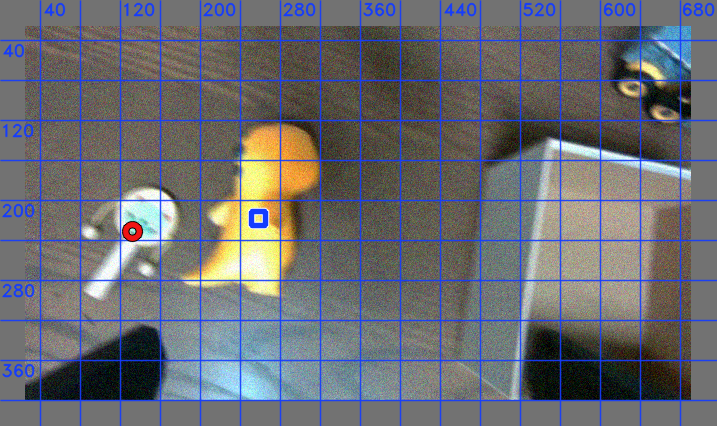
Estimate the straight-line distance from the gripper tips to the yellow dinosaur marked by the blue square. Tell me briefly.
8.0 in from the fingertips.
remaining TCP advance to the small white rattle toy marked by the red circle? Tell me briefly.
8.6 in ahead.
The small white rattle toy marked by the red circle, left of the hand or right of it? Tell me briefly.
Left!
